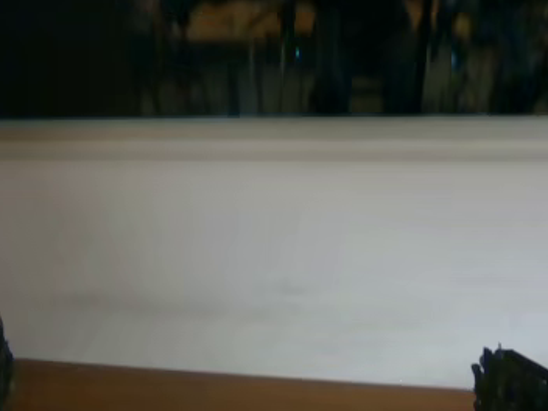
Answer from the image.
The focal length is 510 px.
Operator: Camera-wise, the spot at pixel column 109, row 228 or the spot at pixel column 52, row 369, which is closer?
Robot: The spot at pixel column 109, row 228 is the nearer one.
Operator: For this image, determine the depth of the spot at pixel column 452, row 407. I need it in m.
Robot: I'd estimate 0.707 m.
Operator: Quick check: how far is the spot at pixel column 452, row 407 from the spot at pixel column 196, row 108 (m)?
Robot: Looks like 0.531 m.
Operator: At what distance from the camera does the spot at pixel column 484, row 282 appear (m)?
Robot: Maybe 0.626 m.
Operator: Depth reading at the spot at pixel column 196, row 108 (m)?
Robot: The camera is 0.630 m from the spot at pixel column 196, row 108.
